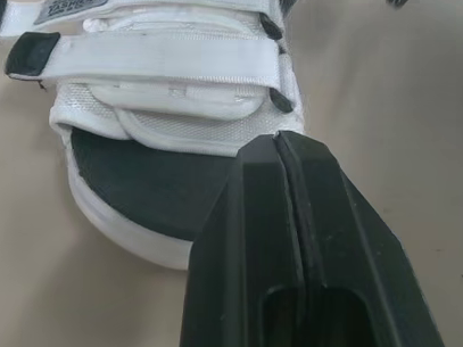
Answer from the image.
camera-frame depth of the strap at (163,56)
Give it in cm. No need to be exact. 17 cm.
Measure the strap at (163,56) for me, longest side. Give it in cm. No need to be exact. 11 cm.
